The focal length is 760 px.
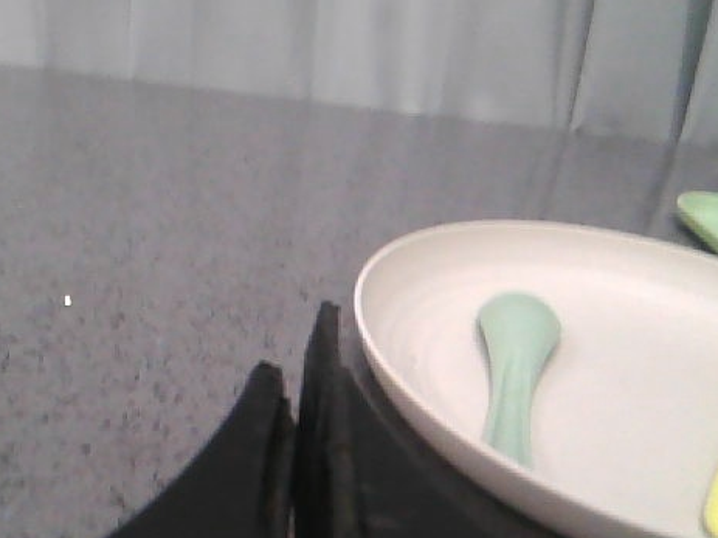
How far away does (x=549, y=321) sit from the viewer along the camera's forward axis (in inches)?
13.17

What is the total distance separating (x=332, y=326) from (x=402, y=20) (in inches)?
26.02

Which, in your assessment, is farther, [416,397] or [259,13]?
[259,13]

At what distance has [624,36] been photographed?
741 mm

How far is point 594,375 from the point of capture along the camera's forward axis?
32.6cm

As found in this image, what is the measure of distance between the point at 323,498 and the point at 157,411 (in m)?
0.19

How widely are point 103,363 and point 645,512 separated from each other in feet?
0.65

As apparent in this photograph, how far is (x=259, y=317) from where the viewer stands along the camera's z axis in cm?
33.9

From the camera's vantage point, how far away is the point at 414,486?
0.09 m

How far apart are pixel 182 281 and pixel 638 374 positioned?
20.7 cm

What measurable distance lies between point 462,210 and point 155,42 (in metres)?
0.40

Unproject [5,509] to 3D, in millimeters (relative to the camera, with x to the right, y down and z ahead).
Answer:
(-101, 69, 215)

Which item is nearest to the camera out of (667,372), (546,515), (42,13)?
(546,515)

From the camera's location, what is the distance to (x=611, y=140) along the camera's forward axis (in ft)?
2.50

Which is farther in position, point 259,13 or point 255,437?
point 259,13

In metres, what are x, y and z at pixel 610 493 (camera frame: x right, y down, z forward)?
(0.082, 0.074, 0.261)

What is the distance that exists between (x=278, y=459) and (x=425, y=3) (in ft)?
2.28

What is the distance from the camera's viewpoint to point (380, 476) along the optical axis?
0.09 meters

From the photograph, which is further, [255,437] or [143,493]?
[143,493]

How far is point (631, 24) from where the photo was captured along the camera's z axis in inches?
28.96

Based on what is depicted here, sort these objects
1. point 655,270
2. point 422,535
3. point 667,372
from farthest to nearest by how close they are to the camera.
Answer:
point 655,270 > point 667,372 > point 422,535

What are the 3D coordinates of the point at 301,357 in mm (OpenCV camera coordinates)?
(-24, 36, 313)

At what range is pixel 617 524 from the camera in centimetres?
21.0
